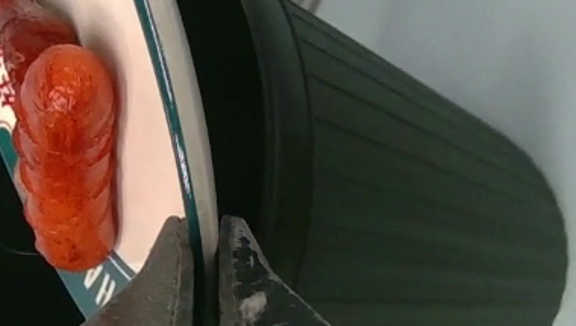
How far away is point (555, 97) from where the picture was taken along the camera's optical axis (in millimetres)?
410

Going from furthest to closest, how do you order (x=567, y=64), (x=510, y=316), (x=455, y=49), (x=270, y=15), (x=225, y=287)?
(x=455, y=49)
(x=567, y=64)
(x=510, y=316)
(x=270, y=15)
(x=225, y=287)

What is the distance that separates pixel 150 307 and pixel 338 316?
0.131 meters

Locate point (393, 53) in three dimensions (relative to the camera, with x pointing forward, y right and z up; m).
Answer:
(0.497, 0.076, 0.081)

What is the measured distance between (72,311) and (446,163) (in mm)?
208

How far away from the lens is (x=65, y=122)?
0.541 ft

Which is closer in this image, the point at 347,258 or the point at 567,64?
the point at 347,258

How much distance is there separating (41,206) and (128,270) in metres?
0.034

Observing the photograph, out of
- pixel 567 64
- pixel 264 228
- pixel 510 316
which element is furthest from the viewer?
pixel 567 64

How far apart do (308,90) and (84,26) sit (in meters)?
0.068

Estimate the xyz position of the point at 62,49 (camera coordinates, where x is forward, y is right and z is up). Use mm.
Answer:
(164, -59, 30)

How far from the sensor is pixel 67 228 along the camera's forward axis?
19.6cm

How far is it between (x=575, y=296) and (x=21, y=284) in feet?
0.997

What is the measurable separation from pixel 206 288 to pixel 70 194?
101 millimetres

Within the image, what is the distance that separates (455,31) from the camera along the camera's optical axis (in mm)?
464

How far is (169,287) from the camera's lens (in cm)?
9.9

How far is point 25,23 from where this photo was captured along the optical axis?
0.185m

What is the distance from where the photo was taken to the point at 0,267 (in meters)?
0.331

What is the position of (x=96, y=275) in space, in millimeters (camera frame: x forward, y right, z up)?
(217, -66, -38)

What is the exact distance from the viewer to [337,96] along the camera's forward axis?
222mm

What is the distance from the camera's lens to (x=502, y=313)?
12.69 inches

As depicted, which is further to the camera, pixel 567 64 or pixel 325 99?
pixel 567 64

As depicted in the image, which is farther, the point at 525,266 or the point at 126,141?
the point at 525,266
